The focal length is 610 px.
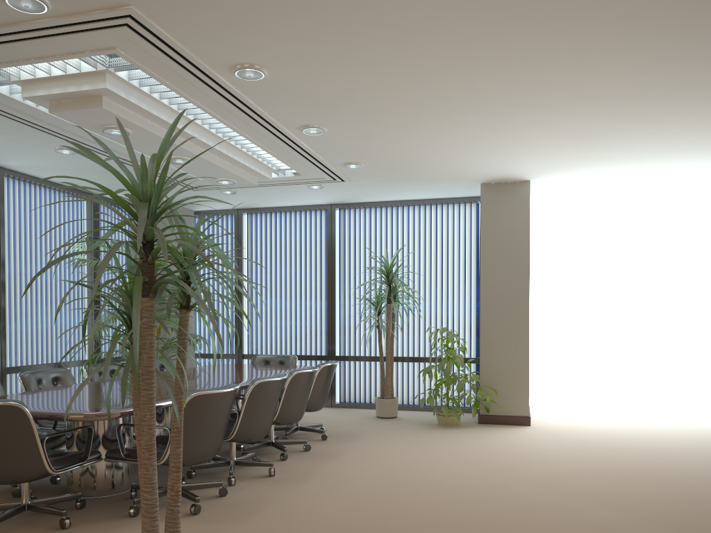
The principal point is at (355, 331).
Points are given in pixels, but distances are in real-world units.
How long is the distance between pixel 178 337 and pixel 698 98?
4.51m

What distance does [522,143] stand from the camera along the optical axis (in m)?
5.95

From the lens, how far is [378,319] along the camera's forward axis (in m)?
8.29

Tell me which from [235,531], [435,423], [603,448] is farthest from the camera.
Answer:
[435,423]

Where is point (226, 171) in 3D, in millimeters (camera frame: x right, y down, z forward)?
(-1326, -1653, 6301)

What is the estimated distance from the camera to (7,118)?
5.16 metres

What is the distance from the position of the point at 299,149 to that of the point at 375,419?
12.1 feet

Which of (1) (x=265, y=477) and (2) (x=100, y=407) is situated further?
(1) (x=265, y=477)

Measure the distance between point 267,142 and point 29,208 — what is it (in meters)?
3.50

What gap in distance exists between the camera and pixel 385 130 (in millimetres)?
5555

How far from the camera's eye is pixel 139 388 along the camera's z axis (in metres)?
2.25

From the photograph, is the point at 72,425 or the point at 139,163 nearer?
the point at 72,425

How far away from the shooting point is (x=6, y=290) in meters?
7.09

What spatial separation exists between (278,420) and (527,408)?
3.42 metres

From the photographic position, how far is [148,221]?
2.06 m

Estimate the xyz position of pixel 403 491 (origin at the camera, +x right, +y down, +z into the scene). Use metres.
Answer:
(0.37, 1.24, 4.75)

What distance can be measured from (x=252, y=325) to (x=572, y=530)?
6664 mm

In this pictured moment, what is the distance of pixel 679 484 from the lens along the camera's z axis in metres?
4.92

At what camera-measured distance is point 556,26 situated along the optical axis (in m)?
3.57

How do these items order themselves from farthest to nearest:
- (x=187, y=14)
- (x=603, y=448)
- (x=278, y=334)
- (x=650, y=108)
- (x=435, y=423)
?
(x=278, y=334) → (x=435, y=423) → (x=603, y=448) → (x=650, y=108) → (x=187, y=14)

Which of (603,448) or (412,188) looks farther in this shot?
(412,188)

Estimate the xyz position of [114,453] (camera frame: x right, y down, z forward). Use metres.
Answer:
(-1.68, 0.85, 4.26)

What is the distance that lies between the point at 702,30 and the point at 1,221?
6.87 m
